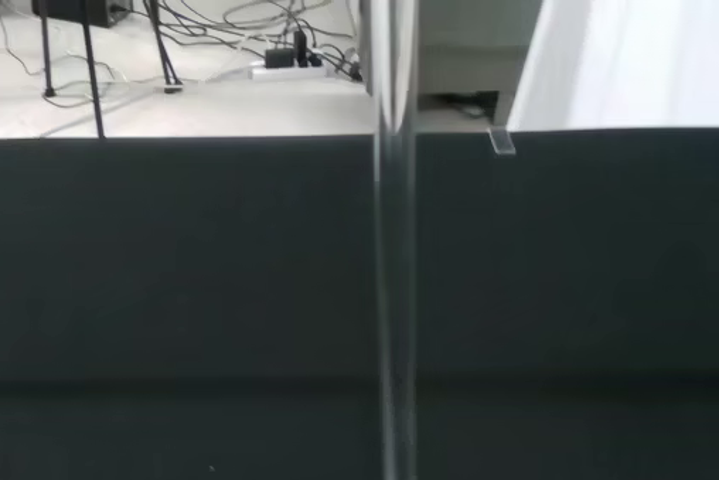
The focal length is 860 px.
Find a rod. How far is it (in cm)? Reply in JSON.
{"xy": [402, 402], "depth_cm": 56.9}
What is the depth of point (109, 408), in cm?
56.7
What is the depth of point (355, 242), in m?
0.705
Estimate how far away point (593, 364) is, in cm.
59.8
